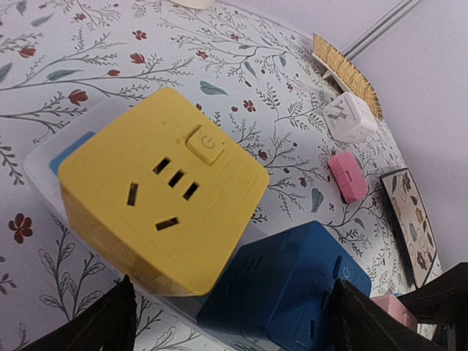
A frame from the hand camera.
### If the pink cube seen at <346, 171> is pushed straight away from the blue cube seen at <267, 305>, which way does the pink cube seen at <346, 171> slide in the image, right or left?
Right.

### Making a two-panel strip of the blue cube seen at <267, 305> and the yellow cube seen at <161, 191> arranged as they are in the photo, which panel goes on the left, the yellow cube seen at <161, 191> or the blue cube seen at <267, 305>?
The yellow cube.

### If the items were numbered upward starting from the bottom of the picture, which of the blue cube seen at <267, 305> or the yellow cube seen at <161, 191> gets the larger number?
The yellow cube.

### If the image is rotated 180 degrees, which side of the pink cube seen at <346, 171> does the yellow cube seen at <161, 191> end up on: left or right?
Right.

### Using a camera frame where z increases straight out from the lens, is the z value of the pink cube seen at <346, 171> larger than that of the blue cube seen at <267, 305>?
Yes.

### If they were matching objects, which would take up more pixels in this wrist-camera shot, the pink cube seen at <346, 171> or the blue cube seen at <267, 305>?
The blue cube.

